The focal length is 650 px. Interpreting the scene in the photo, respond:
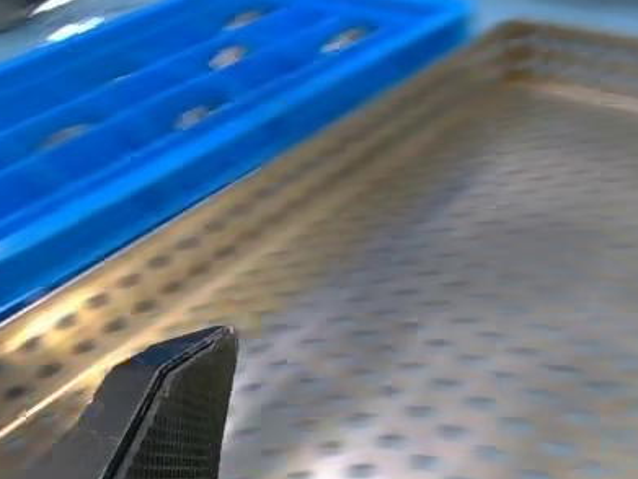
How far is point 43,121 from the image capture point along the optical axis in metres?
0.38

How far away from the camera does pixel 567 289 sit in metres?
0.24

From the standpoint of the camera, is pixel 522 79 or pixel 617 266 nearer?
pixel 617 266

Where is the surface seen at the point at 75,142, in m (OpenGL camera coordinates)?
(-0.125, 0.050, -0.353)

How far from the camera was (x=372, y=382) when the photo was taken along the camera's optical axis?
0.741 ft

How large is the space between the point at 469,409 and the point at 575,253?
93mm

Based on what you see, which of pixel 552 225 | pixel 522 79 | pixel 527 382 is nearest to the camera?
pixel 527 382

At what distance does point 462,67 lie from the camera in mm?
359

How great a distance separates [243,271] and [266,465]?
10.0 centimetres

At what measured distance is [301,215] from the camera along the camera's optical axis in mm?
311

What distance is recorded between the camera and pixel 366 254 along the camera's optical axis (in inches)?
11.29

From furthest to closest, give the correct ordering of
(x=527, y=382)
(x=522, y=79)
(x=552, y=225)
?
(x=522, y=79) → (x=552, y=225) → (x=527, y=382)

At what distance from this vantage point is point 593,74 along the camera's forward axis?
1.201ft

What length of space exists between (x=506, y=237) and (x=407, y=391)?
0.10 m

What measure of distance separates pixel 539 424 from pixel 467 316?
0.178ft

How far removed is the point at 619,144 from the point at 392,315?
6.19 inches

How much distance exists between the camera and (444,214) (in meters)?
0.30

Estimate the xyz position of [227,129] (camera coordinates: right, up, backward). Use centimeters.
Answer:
(-3.8, 4.6, -28.2)

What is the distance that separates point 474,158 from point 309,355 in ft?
0.48

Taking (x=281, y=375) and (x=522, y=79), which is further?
(x=522, y=79)

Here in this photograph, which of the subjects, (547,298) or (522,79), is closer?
(547,298)

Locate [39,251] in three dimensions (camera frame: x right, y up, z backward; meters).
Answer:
(-0.100, -0.005, -0.245)

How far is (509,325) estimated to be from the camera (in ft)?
0.77
